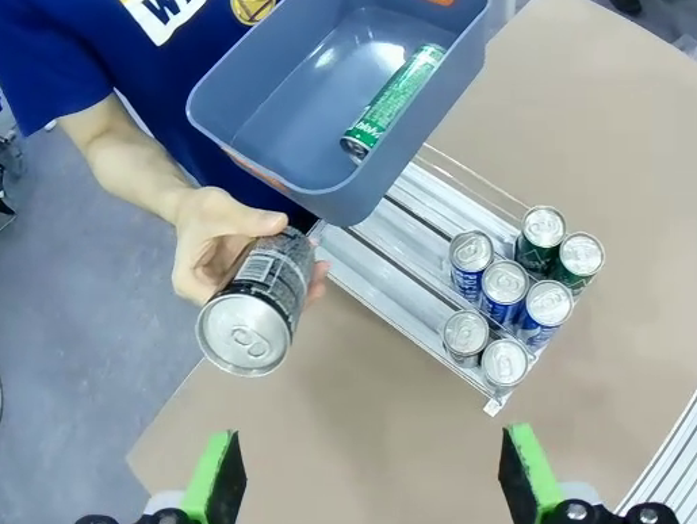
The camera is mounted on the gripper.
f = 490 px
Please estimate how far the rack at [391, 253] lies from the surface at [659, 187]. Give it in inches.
17.1
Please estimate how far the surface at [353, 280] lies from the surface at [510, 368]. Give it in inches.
11.0
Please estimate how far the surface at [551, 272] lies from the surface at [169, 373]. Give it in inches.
59.7
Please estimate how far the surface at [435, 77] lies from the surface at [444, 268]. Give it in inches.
13.2
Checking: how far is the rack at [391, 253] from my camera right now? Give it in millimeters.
703
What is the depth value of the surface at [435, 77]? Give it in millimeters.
391
